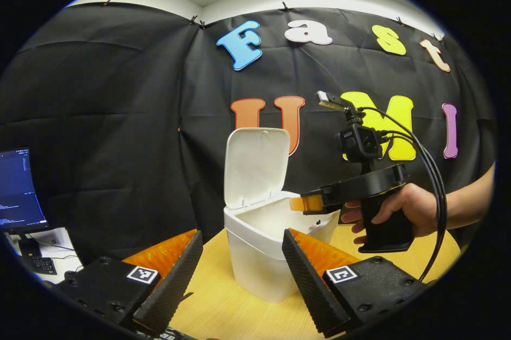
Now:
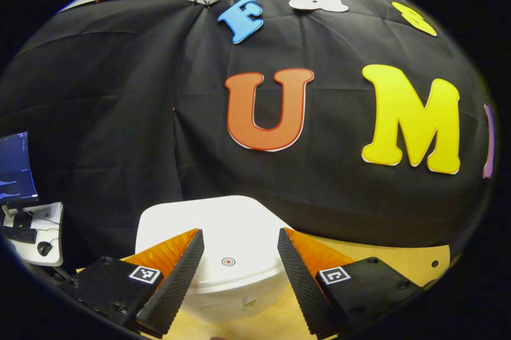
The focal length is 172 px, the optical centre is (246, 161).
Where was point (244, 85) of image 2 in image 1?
[249, 109]
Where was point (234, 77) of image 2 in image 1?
[239, 102]
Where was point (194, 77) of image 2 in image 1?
[198, 100]
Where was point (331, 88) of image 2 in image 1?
[318, 110]
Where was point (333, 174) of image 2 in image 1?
[325, 172]
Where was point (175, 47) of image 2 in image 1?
[175, 70]
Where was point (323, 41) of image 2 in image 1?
[311, 74]
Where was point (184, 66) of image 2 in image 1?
[184, 89]
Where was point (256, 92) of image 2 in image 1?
[259, 115]
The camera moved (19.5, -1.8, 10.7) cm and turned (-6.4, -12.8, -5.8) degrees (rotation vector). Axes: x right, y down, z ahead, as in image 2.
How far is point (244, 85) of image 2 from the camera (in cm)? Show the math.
In image 1: (249, 109)
Lens distortion: too large to triangulate
Estimated depth ≈ 53.8 cm
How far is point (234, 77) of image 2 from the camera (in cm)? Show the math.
In image 1: (239, 102)
Lens distortion: too large to triangulate
Estimated depth ≈ 55.5 cm
